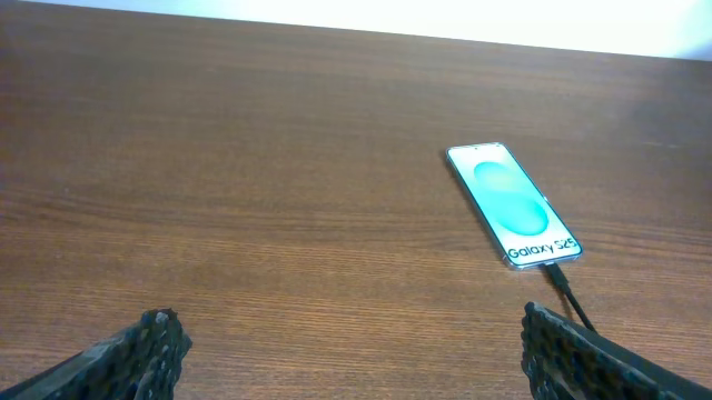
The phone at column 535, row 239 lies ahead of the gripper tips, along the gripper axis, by 0.193 meters.
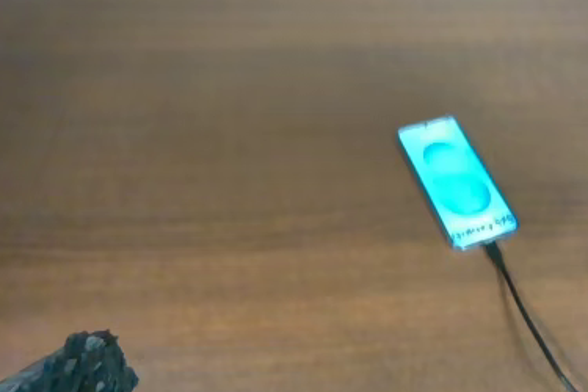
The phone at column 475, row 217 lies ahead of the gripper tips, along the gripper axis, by 0.345 meters.
